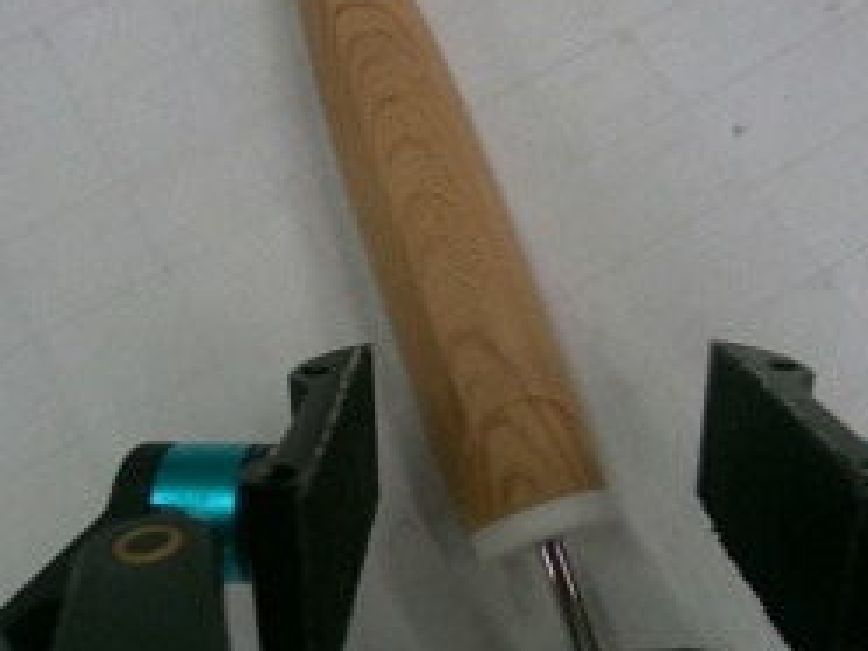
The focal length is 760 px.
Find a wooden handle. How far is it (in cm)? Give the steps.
Pixel: (470, 323)
Endpoints: (372, 263), (505, 216)
Span in the image = √((505 − 372)² + (263 − 216)²) = 141 px
Real span ≈ 2.0 cm
Depth = focal length × real span ÷ span in the image = 760 × 2.0 ÷ 141 = 10.8 cm
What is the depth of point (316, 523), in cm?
6.9
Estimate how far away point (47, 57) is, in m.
0.141
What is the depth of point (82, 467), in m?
0.118
